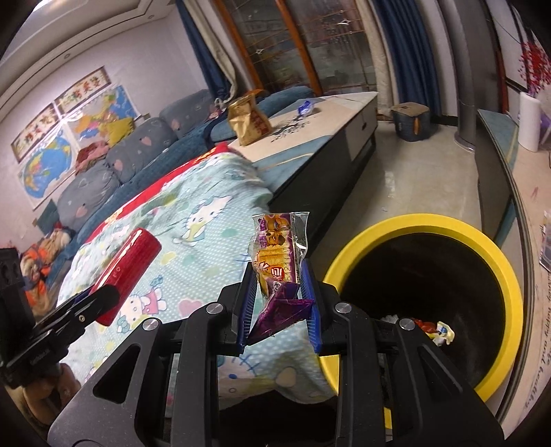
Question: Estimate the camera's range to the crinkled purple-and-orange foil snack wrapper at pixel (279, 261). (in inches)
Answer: about 4.6 in

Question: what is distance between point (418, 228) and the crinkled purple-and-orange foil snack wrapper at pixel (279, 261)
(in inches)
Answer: about 9.1 in

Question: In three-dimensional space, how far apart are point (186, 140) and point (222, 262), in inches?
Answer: about 91.7 in

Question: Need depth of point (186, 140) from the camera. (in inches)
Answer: about 84.9 in

